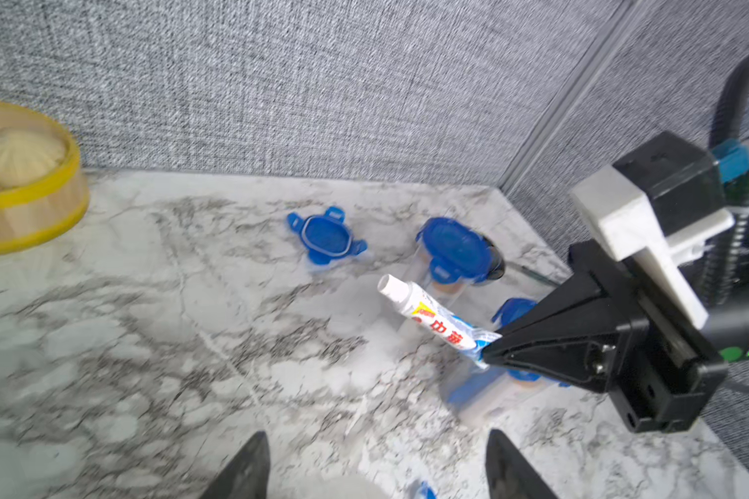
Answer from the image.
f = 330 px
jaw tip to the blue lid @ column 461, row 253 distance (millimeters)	287
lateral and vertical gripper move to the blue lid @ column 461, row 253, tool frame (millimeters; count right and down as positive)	[98, 71]
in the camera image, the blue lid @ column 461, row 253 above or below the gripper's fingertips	above
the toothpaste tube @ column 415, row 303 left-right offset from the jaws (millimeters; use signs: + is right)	24
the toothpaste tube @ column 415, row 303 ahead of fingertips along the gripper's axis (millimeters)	91
